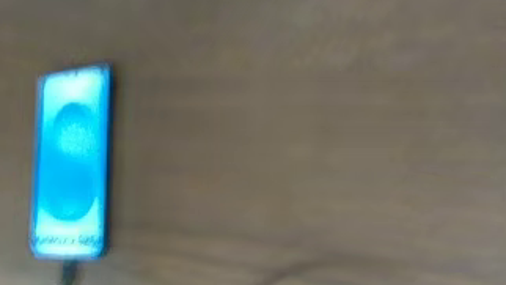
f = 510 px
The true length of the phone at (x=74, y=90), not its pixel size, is six inches.
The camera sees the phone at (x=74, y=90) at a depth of seventeen inches.
